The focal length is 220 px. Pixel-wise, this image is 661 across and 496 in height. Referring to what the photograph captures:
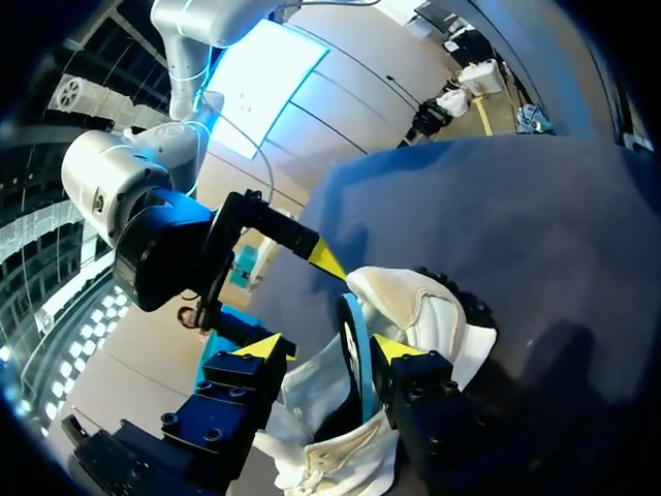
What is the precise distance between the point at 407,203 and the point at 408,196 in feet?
0.042

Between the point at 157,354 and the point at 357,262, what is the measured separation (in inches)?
92.17

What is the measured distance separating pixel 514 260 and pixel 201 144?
0.534 metres

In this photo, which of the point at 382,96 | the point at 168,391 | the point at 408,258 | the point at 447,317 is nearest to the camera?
the point at 447,317

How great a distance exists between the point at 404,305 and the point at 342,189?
0.564m

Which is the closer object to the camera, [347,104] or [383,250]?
[383,250]

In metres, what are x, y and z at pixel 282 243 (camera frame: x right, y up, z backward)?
(-0.035, 0.007, -0.164)

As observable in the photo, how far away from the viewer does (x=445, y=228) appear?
0.775 feet

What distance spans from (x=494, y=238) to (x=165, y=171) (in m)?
0.333

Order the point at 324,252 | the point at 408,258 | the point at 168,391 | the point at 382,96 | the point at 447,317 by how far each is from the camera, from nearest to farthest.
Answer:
1. the point at 447,317
2. the point at 324,252
3. the point at 408,258
4. the point at 168,391
5. the point at 382,96

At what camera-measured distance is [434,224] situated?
0.840 ft

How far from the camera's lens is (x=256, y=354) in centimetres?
8.8

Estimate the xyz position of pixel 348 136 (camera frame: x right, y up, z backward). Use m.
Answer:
(0.191, 1.120, -1.893)

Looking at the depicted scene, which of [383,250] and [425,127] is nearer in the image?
[383,250]

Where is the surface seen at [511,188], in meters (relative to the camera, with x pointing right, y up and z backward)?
(0.197, 0.070, -0.166)

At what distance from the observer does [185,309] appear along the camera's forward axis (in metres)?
1.652

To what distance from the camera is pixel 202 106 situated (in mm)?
413

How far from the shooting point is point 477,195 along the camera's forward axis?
0.685ft

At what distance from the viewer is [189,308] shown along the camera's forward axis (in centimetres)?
168.7

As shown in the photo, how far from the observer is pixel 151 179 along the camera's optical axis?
5.56 inches

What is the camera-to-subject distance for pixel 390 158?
456 millimetres

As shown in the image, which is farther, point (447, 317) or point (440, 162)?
point (440, 162)

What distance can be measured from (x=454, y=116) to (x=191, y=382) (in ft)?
11.843
